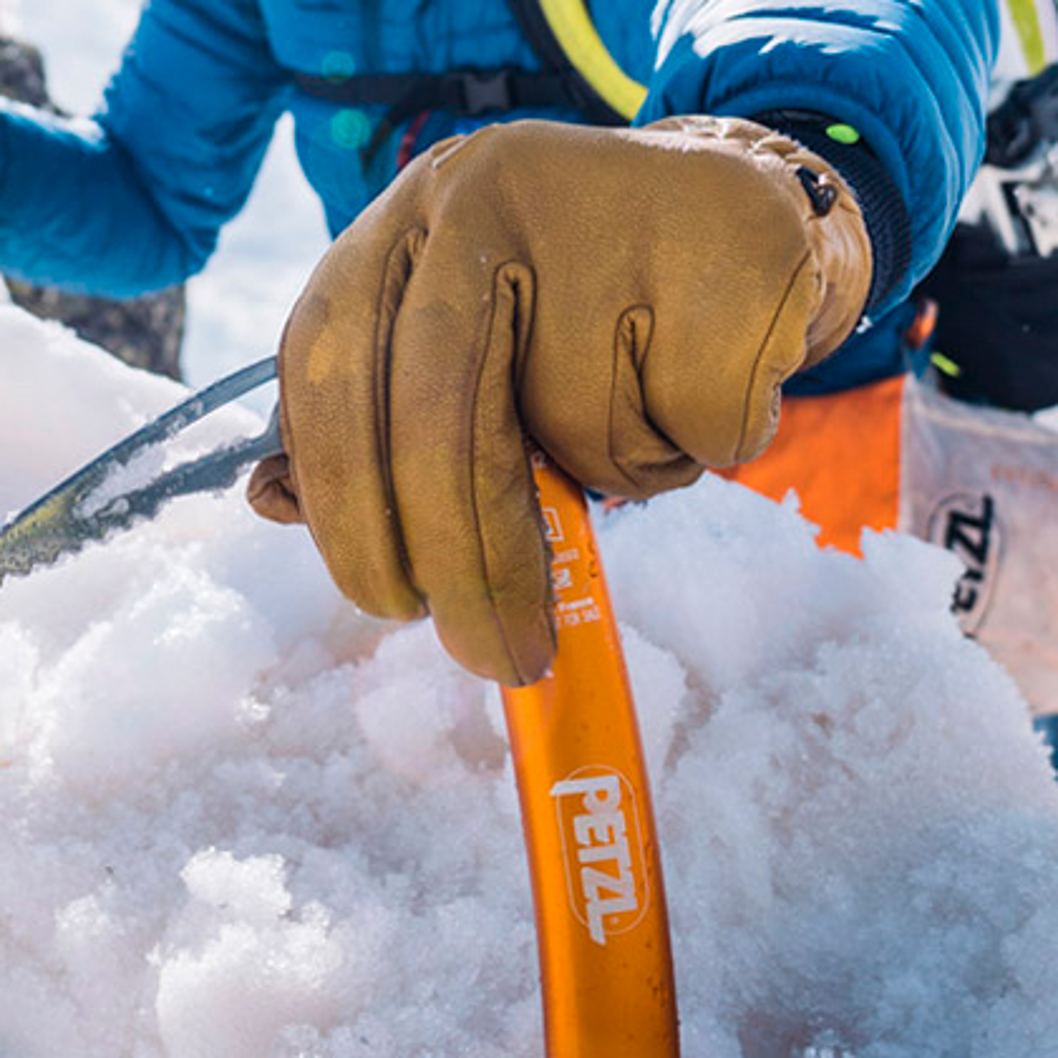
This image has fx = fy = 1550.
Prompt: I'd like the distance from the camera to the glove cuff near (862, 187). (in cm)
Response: 50.0 cm

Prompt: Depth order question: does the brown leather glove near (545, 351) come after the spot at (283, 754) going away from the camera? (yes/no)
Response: no

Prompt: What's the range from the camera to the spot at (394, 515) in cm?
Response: 43.6 cm

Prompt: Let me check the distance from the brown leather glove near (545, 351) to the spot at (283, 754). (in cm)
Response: 21.3 cm

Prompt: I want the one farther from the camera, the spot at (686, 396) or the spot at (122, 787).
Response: the spot at (122, 787)

